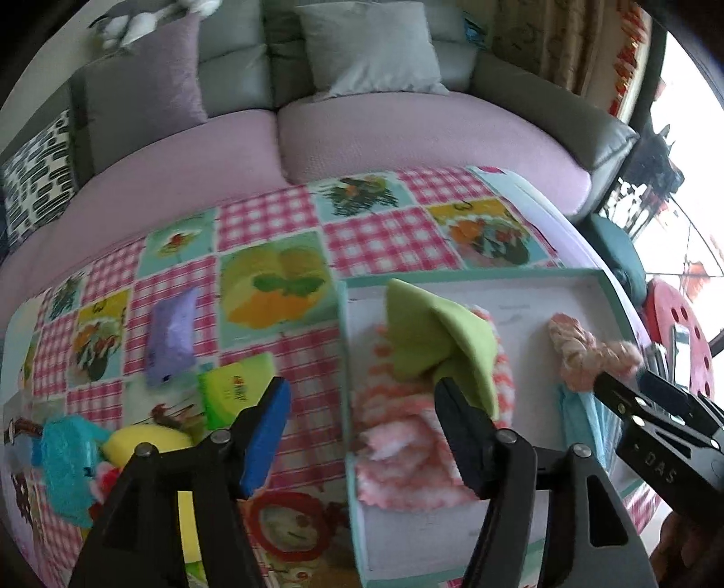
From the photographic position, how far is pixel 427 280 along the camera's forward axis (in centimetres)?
23.1

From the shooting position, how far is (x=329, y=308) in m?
0.246

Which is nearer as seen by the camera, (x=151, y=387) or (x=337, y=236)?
(x=151, y=387)

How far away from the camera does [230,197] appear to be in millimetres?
358

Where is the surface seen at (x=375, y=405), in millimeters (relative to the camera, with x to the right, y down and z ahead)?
(10, 63, 179)

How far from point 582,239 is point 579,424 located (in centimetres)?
29.6

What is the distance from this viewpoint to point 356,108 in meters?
0.523

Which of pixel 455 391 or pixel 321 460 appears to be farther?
pixel 321 460

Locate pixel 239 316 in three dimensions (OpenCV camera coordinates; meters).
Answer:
(-0.112, 0.005, 0.241)

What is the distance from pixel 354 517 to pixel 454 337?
0.125 metres

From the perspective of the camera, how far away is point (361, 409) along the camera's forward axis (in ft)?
0.594

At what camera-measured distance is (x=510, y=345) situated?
0.216m

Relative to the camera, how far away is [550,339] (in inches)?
8.52

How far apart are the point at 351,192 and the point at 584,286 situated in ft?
1.007

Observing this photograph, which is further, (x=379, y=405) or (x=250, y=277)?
(x=250, y=277)

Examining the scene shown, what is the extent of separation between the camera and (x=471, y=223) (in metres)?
0.302

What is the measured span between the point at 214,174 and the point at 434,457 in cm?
50.1

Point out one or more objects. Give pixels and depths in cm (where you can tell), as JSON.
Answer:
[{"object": "green-yellow sponge", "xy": [235, 388], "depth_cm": 18.2}, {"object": "purple pouch", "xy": [172, 339], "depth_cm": 19.7}, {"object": "pink-and-white fluffy towel", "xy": [397, 452], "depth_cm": 16.0}, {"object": "sofa", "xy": [407, 135], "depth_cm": 44.3}, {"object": "turquoise fluffy toy", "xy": [68, 462]}, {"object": "lime green cloth", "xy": [430, 334], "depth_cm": 17.4}]
